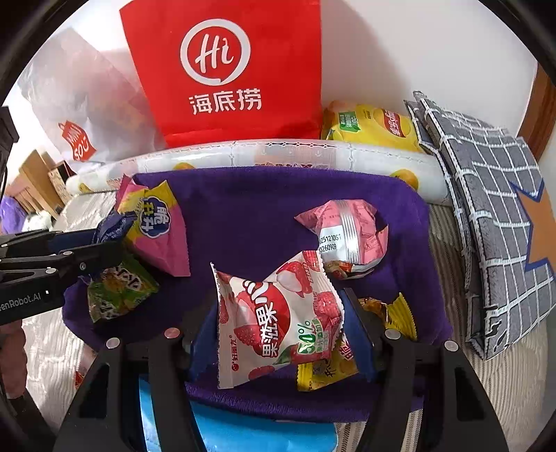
Query: Which is closest to the camera between point [337, 326] and point [345, 103]?
Result: point [337, 326]
Query: Which is closest to the camera between the lychee-print packet at [275, 313] and point [178, 198]?
Result: lychee-print packet at [275, 313]
Query: Which is closest to the camera between point [300, 290] and point [238, 94]?
Result: point [300, 290]
Query: Which is closest to the camera between point [162, 321] and point [351, 371]?
Result: point [351, 371]
Query: Measure point [351, 371] to point [178, 198], straight line. Measure in m. Number only.
Result: 0.238
